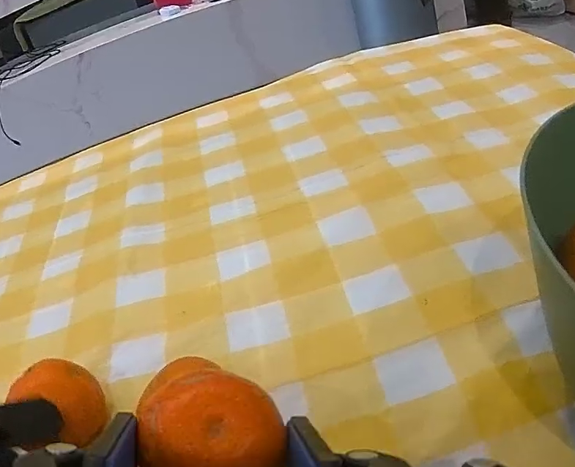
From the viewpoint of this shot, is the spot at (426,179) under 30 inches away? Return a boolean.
true
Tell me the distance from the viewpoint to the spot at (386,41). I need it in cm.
Depth: 148.0 centimetres.
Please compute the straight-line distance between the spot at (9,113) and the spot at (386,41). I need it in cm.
roughly 110.6 centimetres
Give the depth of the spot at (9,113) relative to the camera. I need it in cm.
145.8 centimetres.
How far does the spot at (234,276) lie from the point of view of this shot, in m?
I'd estimate 0.299 metres.
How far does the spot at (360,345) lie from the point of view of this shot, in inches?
Depth: 9.4 inches.
